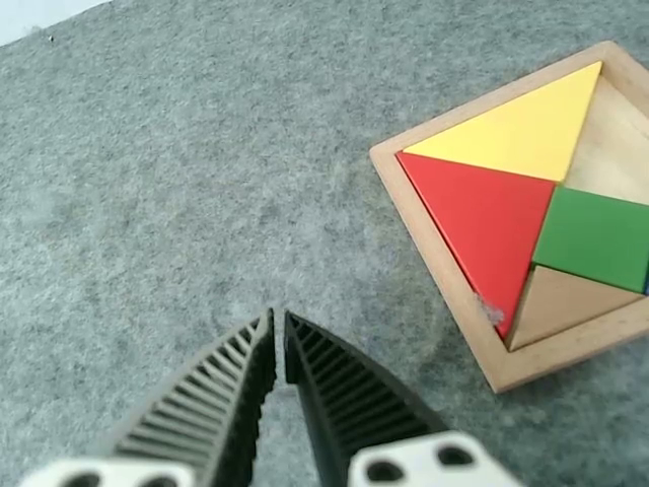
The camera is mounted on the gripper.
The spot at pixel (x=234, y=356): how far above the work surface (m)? 0.081 m.
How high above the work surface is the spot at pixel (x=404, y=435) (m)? 0.085 m.
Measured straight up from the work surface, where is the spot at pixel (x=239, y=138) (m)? 0.000 m.
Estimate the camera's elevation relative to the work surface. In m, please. 0.176 m.
